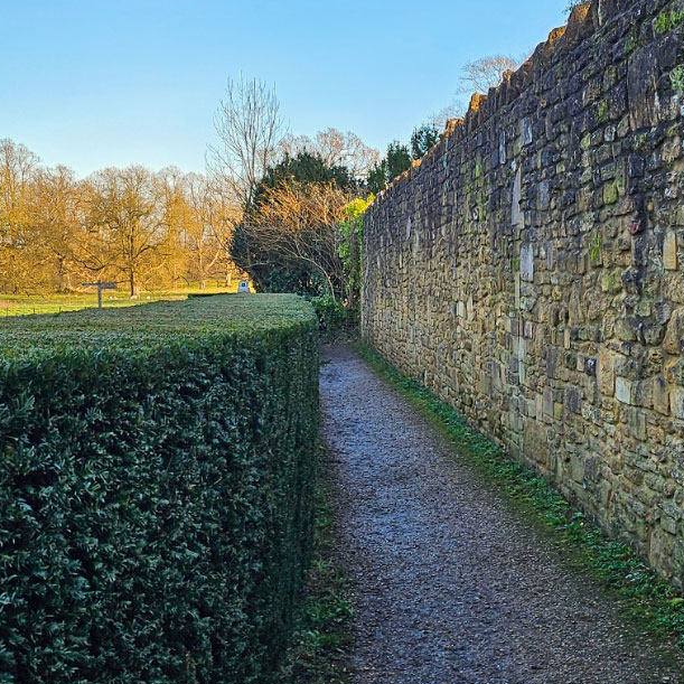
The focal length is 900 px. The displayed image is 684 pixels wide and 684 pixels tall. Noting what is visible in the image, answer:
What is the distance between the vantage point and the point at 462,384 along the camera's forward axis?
454 inches

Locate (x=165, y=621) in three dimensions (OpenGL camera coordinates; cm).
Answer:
(-54, -87, -285)

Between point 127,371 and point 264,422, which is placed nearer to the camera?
point 127,371

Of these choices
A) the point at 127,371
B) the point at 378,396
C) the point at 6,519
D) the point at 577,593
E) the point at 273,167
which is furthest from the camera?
the point at 273,167

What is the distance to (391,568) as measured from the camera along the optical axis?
6256 mm

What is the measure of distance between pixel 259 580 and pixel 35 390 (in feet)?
7.34

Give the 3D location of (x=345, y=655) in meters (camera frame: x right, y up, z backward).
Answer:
(0.02, -1.66, -4.81)

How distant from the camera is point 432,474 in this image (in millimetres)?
8959

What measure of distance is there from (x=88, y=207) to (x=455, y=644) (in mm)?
41700

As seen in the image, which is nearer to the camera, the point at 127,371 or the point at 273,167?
the point at 127,371

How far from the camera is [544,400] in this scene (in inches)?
313

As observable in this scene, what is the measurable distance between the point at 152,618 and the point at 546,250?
5.82 m

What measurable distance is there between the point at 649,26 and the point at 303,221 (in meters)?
24.5

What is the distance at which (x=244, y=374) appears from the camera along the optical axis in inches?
165

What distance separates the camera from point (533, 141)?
822 cm

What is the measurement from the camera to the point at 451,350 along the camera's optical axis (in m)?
12.3

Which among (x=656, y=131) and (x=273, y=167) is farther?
(x=273, y=167)

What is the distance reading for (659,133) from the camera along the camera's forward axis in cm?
535

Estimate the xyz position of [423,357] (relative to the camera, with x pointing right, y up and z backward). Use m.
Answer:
(1.35, -0.25, -14.66)

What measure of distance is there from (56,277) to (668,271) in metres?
39.1

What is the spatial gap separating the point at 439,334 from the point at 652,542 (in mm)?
7731

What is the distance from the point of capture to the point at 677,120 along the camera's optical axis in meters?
5.09

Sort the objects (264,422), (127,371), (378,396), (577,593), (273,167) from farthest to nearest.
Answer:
(273,167) → (378,396) → (577,593) → (264,422) → (127,371)
